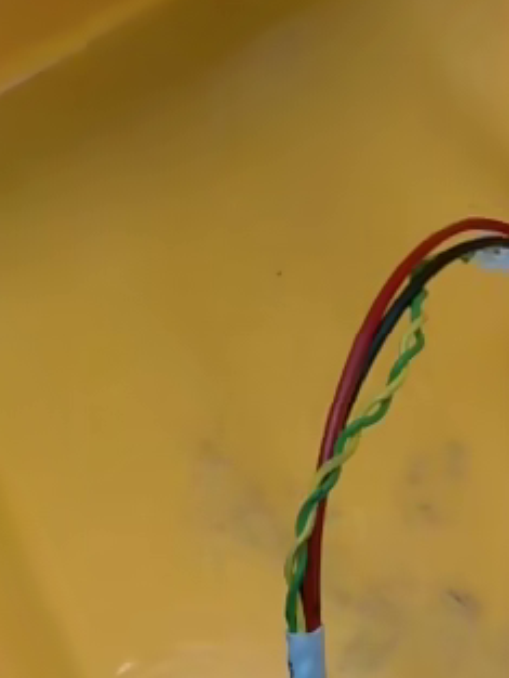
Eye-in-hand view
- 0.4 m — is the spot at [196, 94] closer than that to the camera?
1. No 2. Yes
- 2.
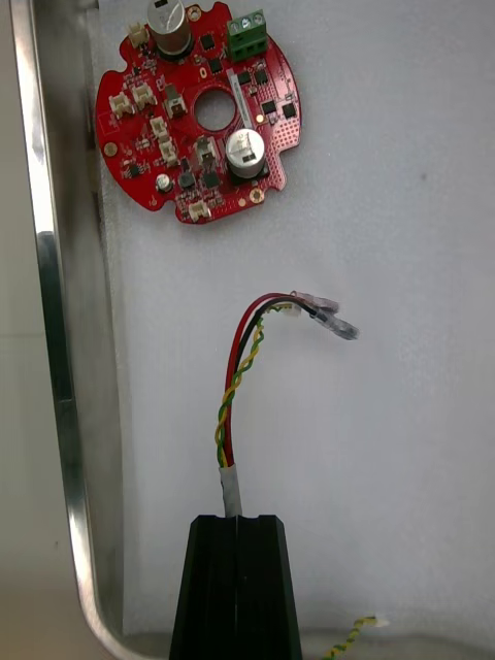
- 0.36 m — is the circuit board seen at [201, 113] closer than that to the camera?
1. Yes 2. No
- 1.
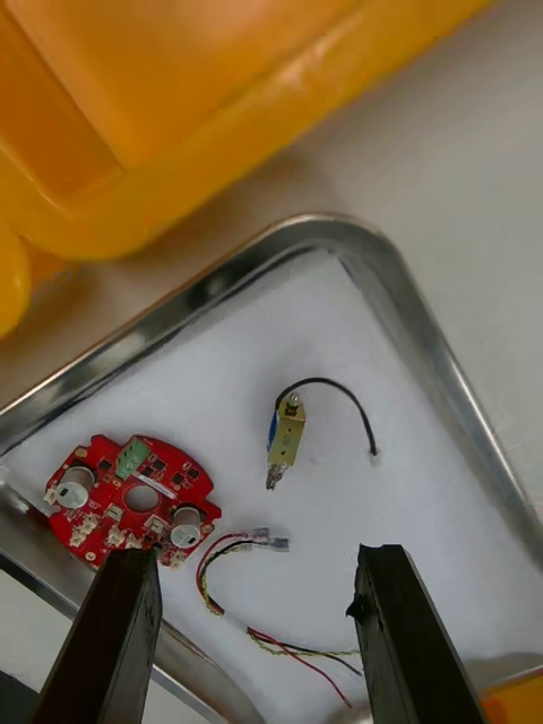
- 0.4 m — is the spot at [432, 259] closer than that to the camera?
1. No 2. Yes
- 2.
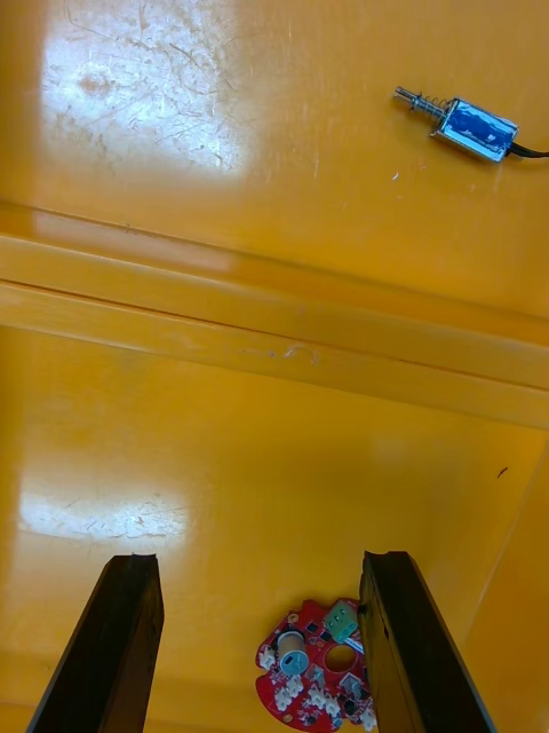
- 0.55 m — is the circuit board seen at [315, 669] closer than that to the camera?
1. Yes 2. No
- 1.
